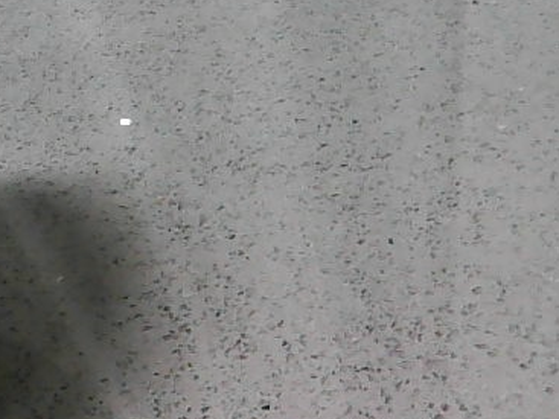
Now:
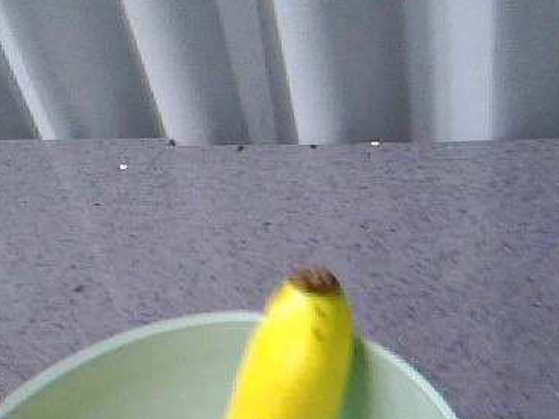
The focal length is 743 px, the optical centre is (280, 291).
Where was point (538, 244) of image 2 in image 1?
[113, 3]
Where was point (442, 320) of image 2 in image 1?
[17, 86]
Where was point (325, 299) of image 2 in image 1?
out of view
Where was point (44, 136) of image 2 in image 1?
out of view
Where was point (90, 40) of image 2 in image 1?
out of view
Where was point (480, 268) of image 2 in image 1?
[56, 34]
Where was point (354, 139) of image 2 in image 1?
out of view
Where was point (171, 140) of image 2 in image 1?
out of view
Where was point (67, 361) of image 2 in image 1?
out of view
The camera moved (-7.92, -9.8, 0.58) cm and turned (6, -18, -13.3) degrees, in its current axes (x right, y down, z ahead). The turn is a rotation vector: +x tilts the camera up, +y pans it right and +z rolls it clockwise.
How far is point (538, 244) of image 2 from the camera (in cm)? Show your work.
Same point in image 1: (113, 3)
Lens distortion: small
Without the rotation = (113, 3) rotated by (-6, 18, 13.3) degrees = (408, 88)
Disparity in y = 88 - 244 = -156 px
Pixels from centre = 88 - 291 = -203 px
Depth = (focal length × move down - pixels from centre × move ahead) / disparity = (743 × (-9.8) - (-203) × 0.58) / (-156) = (-7281.4 - (-117.74)) / (-156) = -7163.66 / (-156) = 45.9 cm
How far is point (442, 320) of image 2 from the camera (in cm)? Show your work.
Same point in image 1: (17, 86)
Lens distortion: small
Without the rotation = (17, 86) rotated by (-6, 18, 13.3) degrees = (303, 151)
Disparity in y = 151 - 320 = -169 px
Pixels from centre = 151 - 291 = -140 px
Depth = (focal length × move down - pixels from centre × move ahead) / disparity = (743 × (-9.8) - (-140) × 0.58) / (-169) = (-7281.4 - (-81.2)) / (-169) = -7200.2 / (-169) = 42.6 cm
